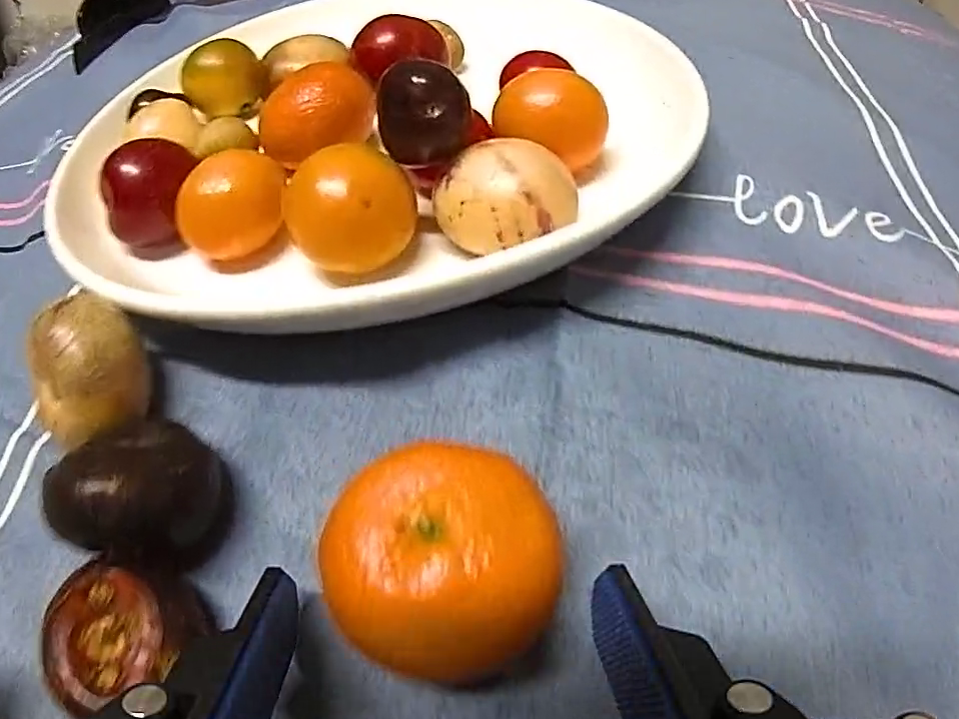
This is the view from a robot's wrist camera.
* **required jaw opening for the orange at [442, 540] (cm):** 4.3
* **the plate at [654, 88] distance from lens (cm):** 20.4
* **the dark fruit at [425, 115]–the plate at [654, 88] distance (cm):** 11.2
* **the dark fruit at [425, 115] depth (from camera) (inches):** 5.9
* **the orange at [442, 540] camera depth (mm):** 98
